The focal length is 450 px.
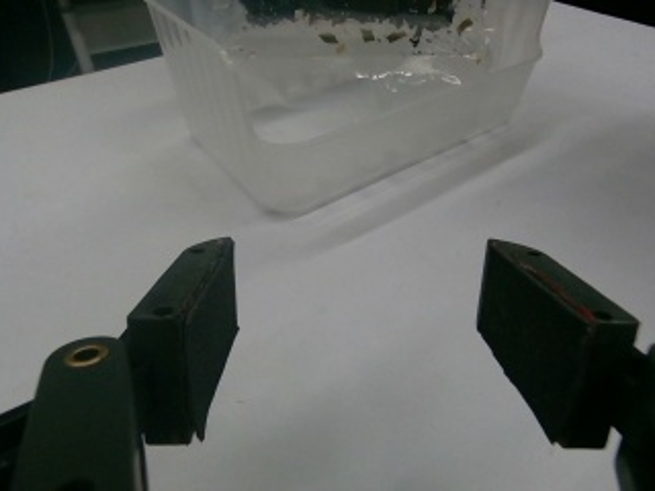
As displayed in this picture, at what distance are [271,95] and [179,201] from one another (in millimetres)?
128

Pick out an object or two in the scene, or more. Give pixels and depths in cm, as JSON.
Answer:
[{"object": "tub", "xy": [342, 113], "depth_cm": 33.8}]

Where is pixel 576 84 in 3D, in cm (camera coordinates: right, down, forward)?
(21.5, -13.9, 38.8)

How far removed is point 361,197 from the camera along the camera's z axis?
0.878ft

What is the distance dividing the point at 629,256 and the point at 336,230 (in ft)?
0.51

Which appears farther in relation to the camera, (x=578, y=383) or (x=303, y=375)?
(x=303, y=375)

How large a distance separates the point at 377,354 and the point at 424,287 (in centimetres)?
4.7

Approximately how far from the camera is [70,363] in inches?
2.52

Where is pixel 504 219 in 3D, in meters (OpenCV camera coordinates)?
(0.101, -0.015, 0.256)

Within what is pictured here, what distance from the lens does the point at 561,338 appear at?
7.5 cm

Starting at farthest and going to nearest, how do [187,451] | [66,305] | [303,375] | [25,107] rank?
1. [25,107]
2. [66,305]
3. [303,375]
4. [187,451]

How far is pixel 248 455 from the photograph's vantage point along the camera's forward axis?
16.0 cm

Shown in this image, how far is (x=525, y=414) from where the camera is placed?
174 millimetres

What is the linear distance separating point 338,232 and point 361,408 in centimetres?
10.1

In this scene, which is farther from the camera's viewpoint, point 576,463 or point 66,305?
point 66,305

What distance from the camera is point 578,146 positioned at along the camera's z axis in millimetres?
316

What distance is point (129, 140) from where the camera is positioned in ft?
1.01

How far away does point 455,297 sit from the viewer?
0.704ft
